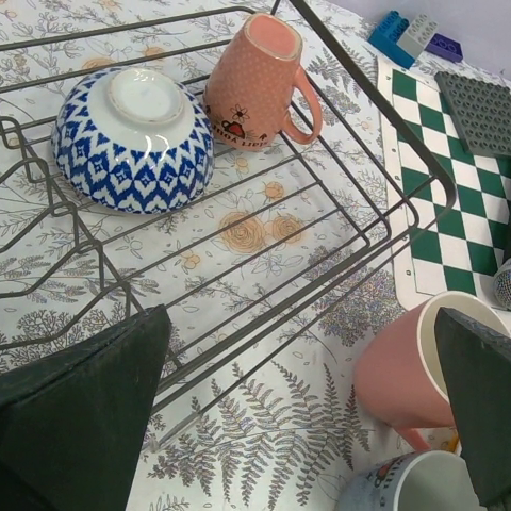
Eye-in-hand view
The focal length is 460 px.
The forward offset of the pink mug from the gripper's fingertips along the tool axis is 23 centimetres.
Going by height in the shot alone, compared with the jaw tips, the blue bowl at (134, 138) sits higher.
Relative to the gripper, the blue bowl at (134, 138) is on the left.
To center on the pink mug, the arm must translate left.
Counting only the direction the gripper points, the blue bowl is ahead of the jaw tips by 17 centimetres.
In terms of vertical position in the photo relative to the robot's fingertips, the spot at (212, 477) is further down.
